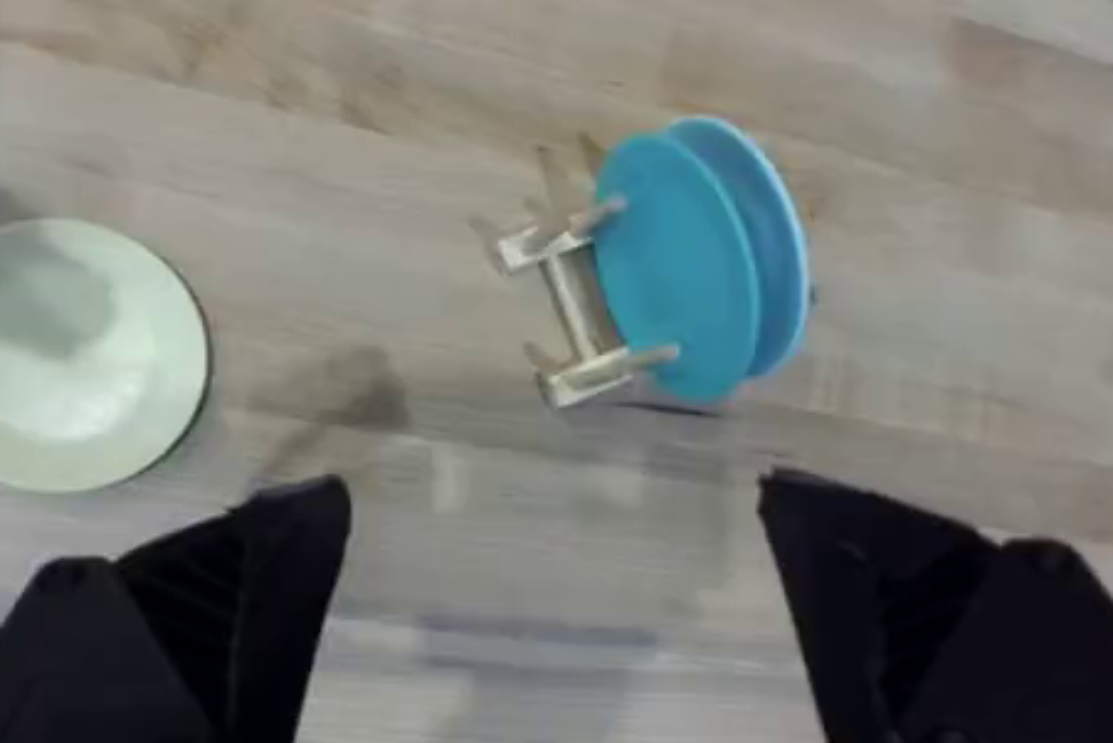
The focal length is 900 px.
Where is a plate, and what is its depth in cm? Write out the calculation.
Location: (57, 336)
Endpoints: (57, 220), (57, 489)
Size in the image = 489 - 220 = 269 px
Real size ≈ 11.3 cm
Depth = focal length × real size / size in the image = 900 × 11.3 / 269 = 37.8 cm
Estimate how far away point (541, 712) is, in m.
0.436
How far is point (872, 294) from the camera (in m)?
0.480
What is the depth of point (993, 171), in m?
0.499
